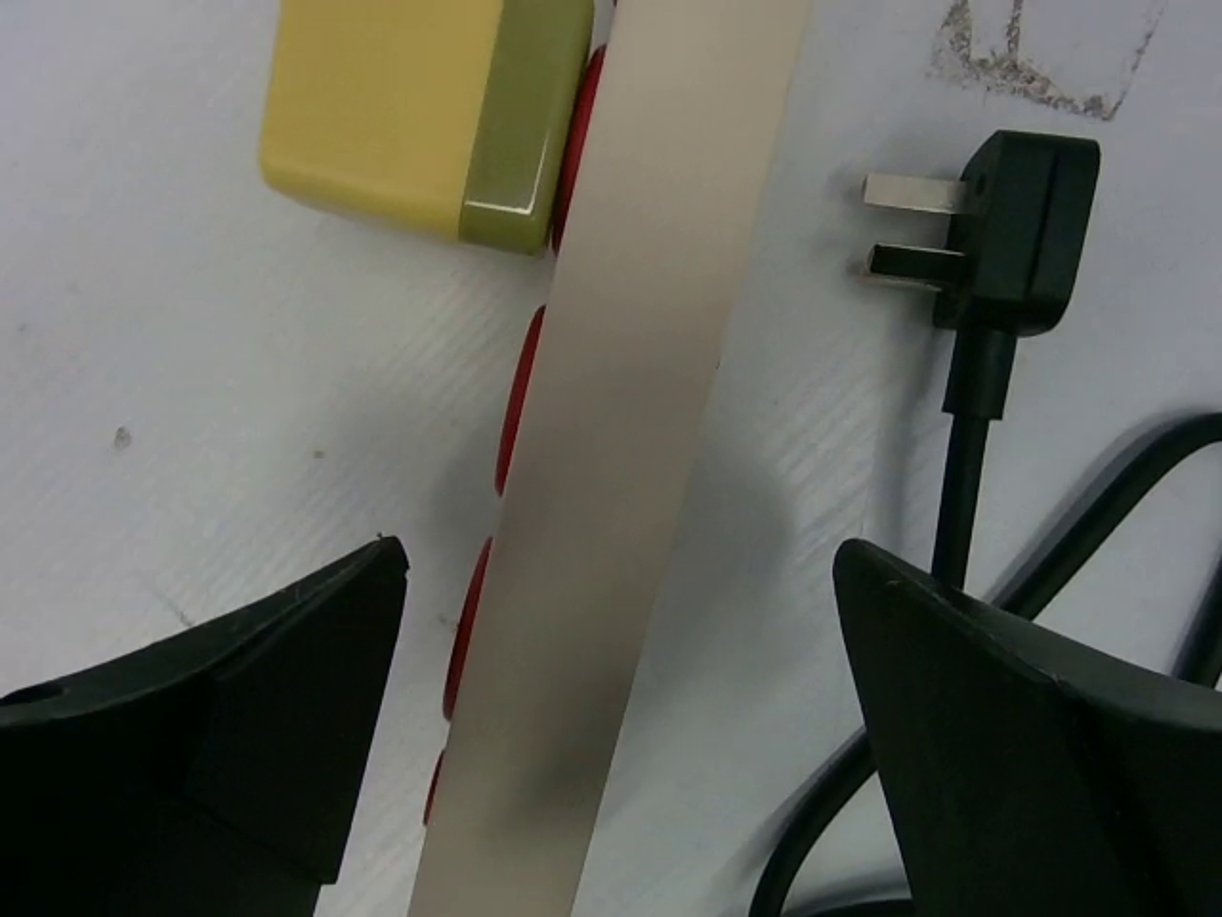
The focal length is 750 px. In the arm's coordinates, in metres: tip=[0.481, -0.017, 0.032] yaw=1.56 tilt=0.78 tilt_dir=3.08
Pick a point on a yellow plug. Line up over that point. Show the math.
Yellow plug: pixel (411, 115)
Where the gripper would land: (619, 560)
Gap right in the image ≈ -0.032 m
Gap up in the image ≈ 0.075 m
Image right, in the arm's axes = (cos(yaw), sin(yaw)) = (cos(1.56), sin(1.56)) = (0.011, 1.000)
Image up, in the arm's axes = (-sin(yaw), cos(yaw)) = (-1.000, 0.011)
Move = gap right × image right + gap up × image up = -0.032 × (0.011, 1.000) + 0.075 × (-1.000, 0.011) = (-0.075, -0.031) m
Target = tip + move = (0.481, -0.017) + (-0.075, -0.031) = (0.406, -0.048) m
Distance to move = √((-0.075)² + (-0.031)²) = 0.081 m
Lined up to begin with (within 0.02 m)? 0.081 ≥ 0.02, so no
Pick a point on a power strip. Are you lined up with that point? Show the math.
Power strip: pixel (650, 287)
Where the gripper would land: (619, 560)
Gap right in the image ≈ 0.004 m
Gap up in the image ≈ 0.049 m
Image right, in the arm's axes = (cos(yaw), sin(yaw)) = (cos(1.56), sin(1.56)) = (0.011, 1.000)
Image up, in the arm's axes = (-sin(yaw), cos(yaw)) = (-1.000, 0.011)
Move = gap right × image right + gap up × image up = 0.004 × (0.011, 1.000) + 0.049 × (-1.000, 0.011) = (-0.049, 0.005) m
Target = tip + move = (0.481, -0.017) + (-0.049, 0.005) = (0.432, -0.012) m
Distance to move = √((-0.049)² + 0.005²) = 0.049 m
Lined up (within 0.02 m)? 0.049 ≥ 0.02, so no
